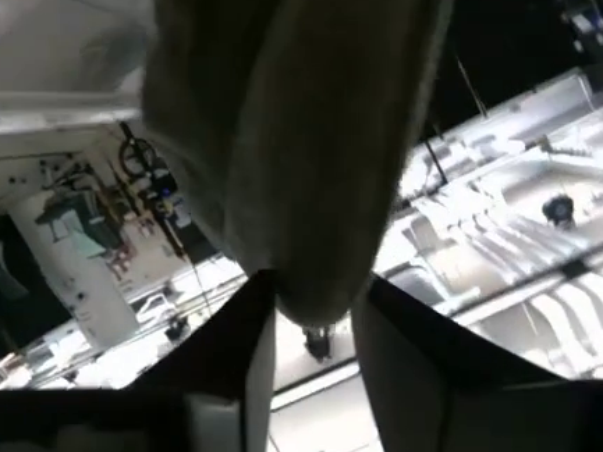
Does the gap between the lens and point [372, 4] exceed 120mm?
No
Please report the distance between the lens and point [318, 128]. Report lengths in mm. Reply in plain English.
The photo places point [318, 128] at a depth of 84mm.
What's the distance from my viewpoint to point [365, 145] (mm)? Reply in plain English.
Measured from the camera, point [365, 145] is 83mm away.
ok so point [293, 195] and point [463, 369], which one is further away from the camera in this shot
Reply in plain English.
Of point [293, 195] and point [463, 369], the one with the larger depth is point [293, 195].
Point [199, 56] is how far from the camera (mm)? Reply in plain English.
The camera depth at point [199, 56] is 101mm.
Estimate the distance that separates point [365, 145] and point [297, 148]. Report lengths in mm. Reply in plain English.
Taking depth into account, point [365, 145] and point [297, 148] are 13mm apart.
